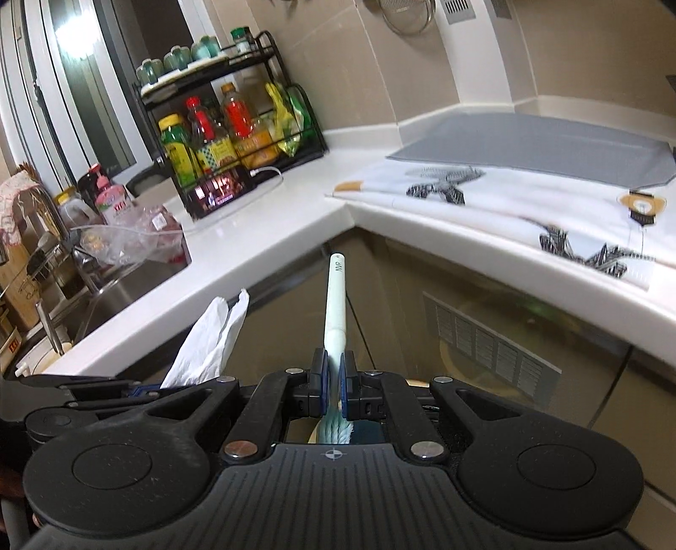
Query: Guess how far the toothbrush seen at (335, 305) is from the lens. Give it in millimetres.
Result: 167
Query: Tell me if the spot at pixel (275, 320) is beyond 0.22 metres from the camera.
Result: yes
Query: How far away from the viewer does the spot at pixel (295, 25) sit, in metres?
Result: 0.615
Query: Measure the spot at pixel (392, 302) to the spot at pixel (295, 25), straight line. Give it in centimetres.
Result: 73.0
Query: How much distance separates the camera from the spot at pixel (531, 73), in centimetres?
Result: 53.3
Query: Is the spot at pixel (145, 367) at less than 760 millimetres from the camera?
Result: yes
